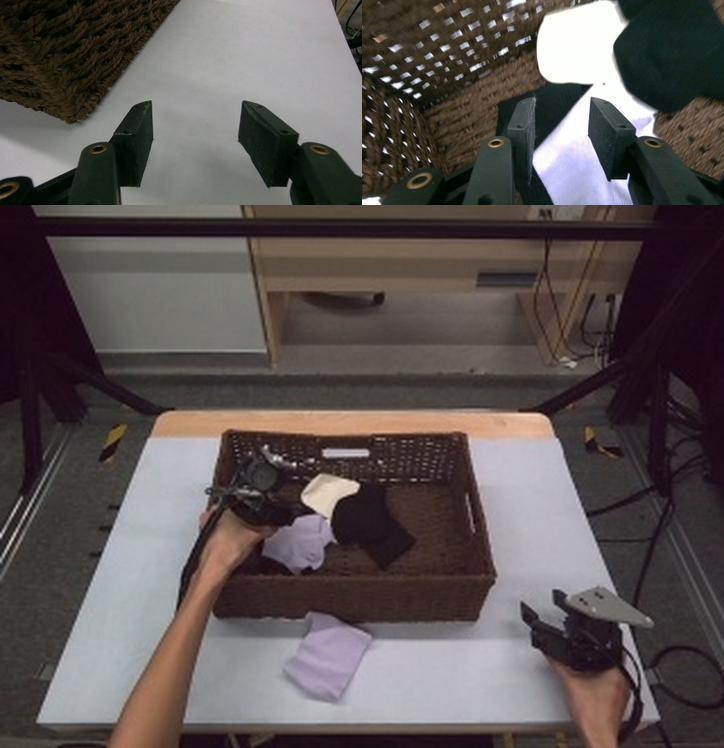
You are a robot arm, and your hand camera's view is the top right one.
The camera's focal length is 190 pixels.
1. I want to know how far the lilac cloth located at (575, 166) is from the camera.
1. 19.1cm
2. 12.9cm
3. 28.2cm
2. 12.9cm
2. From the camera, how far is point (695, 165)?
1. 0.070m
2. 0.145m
2. 0.145m
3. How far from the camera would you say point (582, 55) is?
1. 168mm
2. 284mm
1. 168mm
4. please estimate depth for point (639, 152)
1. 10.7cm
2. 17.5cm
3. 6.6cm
3. 6.6cm
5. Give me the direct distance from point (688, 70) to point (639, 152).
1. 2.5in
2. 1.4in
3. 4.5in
3. 4.5in
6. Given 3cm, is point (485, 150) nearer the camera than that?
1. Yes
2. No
2. No
